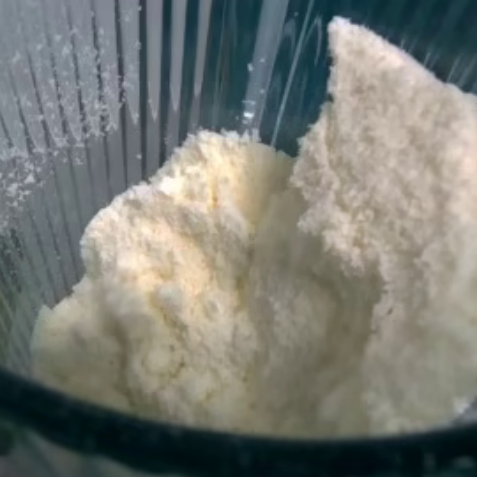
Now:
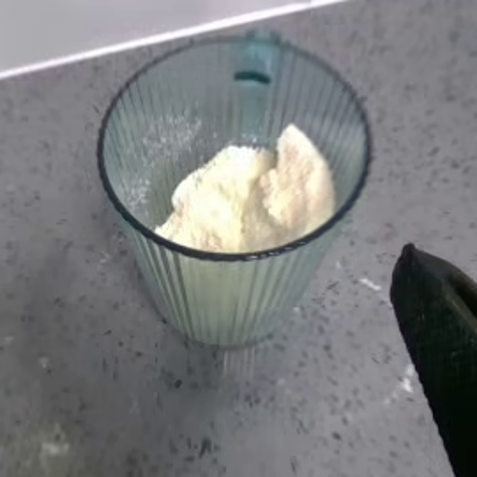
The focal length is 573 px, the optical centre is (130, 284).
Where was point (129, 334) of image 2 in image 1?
out of view
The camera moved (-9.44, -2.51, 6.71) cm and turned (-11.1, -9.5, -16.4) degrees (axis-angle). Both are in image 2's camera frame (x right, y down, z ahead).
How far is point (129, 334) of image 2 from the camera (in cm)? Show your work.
Match in image 1: out of view, so can't triangulate
Depth by eye ≈ 27.2 cm
